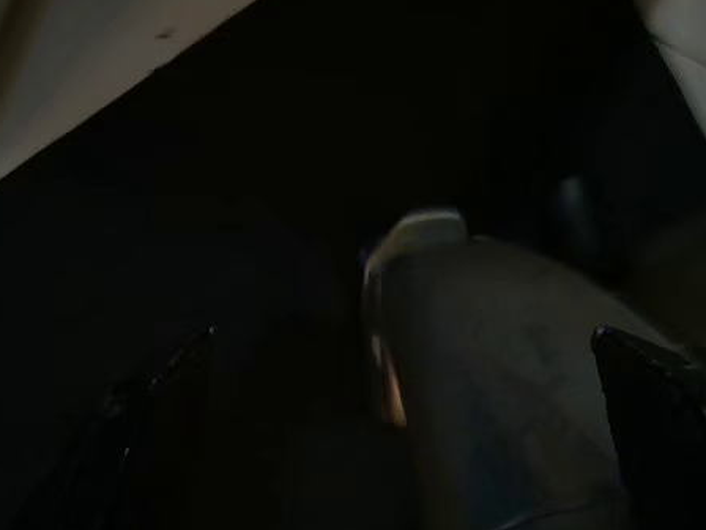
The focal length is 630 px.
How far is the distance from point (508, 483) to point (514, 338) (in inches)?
1.84

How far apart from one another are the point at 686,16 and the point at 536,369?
24.71 inches

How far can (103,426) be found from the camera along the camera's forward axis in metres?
0.08

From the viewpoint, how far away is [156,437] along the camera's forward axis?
84 mm

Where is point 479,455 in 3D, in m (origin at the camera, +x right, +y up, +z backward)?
(0.026, -0.039, -0.129)

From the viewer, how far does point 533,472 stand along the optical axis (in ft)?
0.39

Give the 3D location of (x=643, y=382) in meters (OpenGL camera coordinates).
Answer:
(0.043, -0.017, -0.093)

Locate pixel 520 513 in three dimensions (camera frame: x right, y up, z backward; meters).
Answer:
(0.030, -0.044, -0.112)

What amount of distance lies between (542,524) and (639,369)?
33mm

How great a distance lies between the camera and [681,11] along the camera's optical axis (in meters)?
0.62

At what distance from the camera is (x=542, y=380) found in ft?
0.46

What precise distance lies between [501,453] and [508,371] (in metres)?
0.03

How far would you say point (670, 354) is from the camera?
0.316 feet

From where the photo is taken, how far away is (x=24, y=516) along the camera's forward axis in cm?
7.0

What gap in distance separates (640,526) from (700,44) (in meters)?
0.67

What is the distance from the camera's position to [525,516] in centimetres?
11.1

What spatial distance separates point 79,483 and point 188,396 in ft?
0.09

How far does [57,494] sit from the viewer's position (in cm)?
7.2
